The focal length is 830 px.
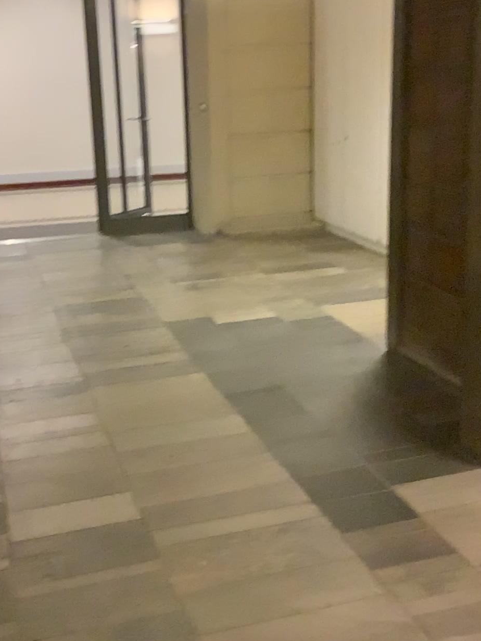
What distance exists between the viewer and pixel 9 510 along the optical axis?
9.70ft

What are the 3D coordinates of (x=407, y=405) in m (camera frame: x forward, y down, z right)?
(3.80, 0.38, 0.75)

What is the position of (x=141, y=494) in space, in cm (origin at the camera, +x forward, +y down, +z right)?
(306, 63, -36)

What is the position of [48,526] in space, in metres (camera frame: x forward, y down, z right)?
(2.86, 0.70, -0.65)

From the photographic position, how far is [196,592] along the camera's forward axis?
2497mm

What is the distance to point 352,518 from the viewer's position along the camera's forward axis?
289 centimetres

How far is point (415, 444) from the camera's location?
3.44 meters

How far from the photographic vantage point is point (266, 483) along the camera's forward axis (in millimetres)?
3134

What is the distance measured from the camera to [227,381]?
13.5 feet

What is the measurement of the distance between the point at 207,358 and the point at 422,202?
1.36 metres

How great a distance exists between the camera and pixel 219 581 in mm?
2550

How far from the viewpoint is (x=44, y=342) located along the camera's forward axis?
4.65 meters

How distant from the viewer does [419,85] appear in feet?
12.7
